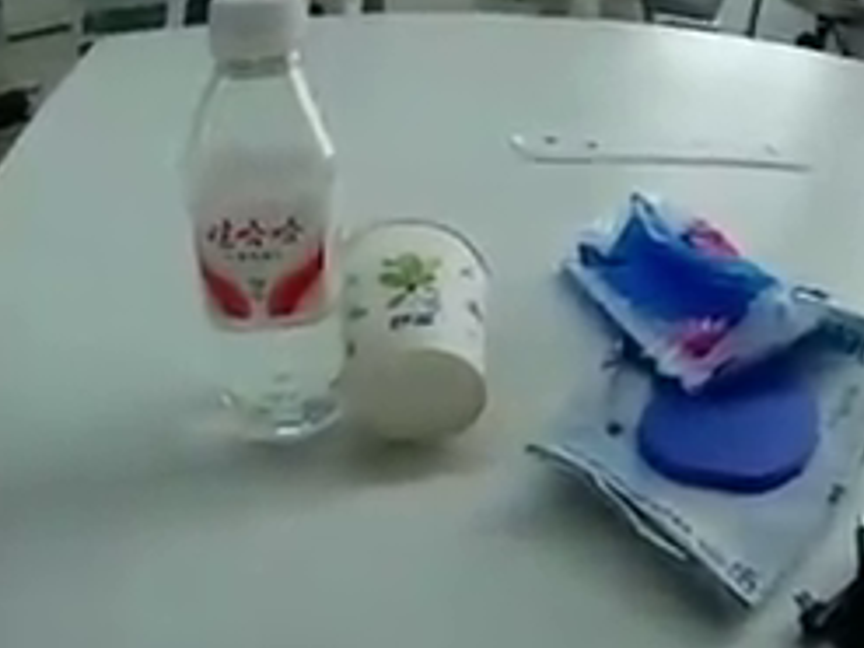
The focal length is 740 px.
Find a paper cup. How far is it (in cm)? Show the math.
Position in the image: (414, 278)
Edges: (345, 329), (485, 333)
Size in the image = √((485 - 345)² + (333 - 329)²) = 140 px
Real size ≈ 5.5 cm
Distance = focal length · real size / size in the image = 740 · 5.5 / 140 = 29.1 cm
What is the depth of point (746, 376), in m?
0.34
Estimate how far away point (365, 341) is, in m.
0.28
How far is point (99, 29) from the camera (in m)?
2.16
